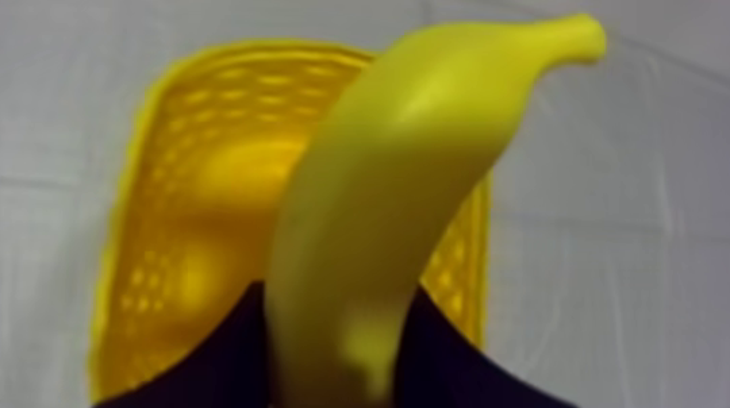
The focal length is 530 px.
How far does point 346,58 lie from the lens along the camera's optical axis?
27.1cm

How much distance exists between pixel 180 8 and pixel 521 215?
30.0 centimetres

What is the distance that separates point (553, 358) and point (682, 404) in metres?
0.16

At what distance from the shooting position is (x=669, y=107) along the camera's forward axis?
46.0 cm

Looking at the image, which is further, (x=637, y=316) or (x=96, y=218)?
(x=637, y=316)

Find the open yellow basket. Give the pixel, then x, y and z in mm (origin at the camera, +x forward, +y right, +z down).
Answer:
(176, 219), at (304, -114, 9)

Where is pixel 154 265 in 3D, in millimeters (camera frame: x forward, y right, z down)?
(273, -116, 34)

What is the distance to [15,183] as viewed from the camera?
0.30 meters

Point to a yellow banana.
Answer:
[406,192]

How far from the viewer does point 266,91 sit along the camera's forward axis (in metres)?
0.30

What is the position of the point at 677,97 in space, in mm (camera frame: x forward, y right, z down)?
(468, 325, -110)

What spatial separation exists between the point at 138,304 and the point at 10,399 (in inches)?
5.24

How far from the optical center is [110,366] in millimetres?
207

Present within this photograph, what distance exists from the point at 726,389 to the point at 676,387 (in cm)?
8.2

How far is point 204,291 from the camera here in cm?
31.3

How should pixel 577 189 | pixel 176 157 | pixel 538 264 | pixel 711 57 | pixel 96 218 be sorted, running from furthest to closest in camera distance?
pixel 711 57 → pixel 577 189 → pixel 538 264 → pixel 96 218 → pixel 176 157

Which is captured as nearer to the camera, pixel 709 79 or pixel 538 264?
pixel 538 264

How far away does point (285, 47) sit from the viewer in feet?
0.85

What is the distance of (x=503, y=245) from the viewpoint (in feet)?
1.23
